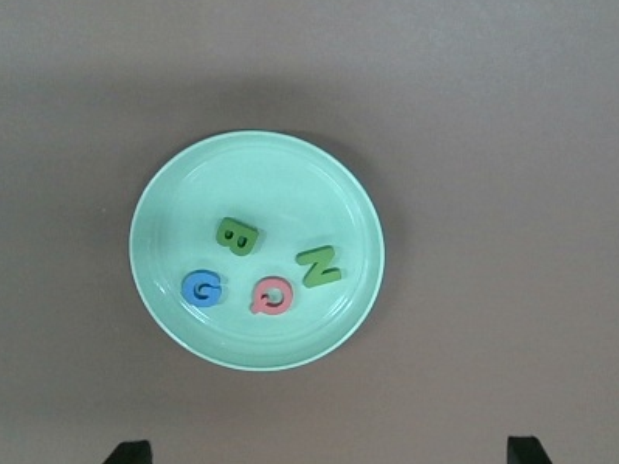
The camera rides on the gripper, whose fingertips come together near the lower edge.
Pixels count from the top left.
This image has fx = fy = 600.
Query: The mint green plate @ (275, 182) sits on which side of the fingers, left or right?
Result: Left
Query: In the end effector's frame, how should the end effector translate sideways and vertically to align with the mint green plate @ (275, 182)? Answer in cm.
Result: Left by 6.0 centimeters and up by 6.1 centimeters
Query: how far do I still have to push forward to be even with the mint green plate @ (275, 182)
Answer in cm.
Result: 31.9 centimeters
